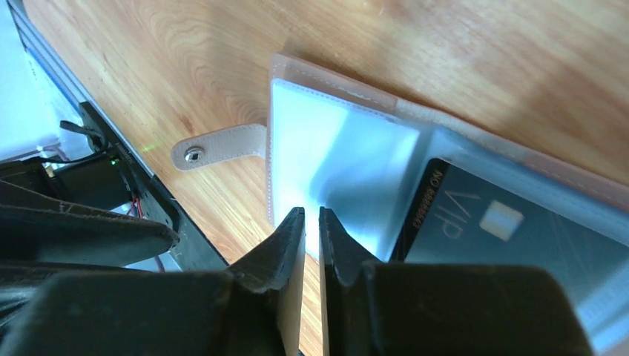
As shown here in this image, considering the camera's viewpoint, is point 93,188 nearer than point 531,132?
No

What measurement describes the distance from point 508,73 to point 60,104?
0.576 meters

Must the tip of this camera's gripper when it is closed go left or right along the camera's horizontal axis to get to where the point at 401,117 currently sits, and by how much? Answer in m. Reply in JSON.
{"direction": "right", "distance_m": 0.037}

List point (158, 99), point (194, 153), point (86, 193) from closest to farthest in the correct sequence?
1. point (194, 153)
2. point (158, 99)
3. point (86, 193)

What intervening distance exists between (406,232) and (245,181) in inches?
4.82

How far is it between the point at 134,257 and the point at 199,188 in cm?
14.6

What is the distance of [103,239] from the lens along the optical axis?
11.6 cm

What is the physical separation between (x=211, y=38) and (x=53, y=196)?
25.6 centimetres

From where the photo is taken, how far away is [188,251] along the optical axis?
0.357m

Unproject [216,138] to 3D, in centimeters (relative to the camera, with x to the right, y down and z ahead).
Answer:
(-4.9, -2.0, 16.4)

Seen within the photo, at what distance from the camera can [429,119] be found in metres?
0.105

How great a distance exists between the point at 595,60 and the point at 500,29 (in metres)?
0.023

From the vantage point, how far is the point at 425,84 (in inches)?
4.11

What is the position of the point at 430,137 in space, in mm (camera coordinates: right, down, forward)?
(39, -13, 104)

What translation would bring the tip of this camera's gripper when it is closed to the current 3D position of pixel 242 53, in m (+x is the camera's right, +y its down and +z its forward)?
(-0.028, -0.079, 0.009)

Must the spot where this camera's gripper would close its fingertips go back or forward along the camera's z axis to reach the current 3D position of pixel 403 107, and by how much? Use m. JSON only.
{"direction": "back", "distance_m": 0.041}

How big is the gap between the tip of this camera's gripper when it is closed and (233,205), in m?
0.104

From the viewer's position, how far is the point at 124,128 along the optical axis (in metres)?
0.335

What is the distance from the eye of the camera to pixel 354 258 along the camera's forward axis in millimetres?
86

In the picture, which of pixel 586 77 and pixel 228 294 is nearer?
pixel 228 294

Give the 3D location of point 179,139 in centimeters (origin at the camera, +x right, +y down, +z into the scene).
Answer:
(-10.5, -3.0, 25.3)

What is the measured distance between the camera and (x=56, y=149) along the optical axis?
1.875 feet

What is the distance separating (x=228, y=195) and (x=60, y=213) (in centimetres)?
13.0

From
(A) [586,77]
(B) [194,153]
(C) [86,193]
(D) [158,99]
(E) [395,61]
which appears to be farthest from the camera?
(C) [86,193]

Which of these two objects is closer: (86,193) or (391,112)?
(391,112)

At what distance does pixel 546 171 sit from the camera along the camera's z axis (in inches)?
3.48

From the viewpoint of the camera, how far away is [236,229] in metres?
0.252
